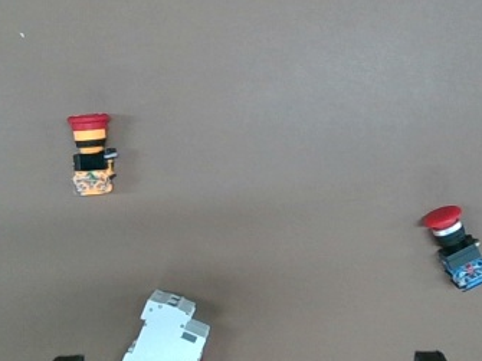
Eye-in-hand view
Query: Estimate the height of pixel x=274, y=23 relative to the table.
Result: Its height is 0.000 metres.
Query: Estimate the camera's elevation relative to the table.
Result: The camera is at 0.556 metres.
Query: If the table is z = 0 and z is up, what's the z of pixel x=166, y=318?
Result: It's 0.035 metres up.
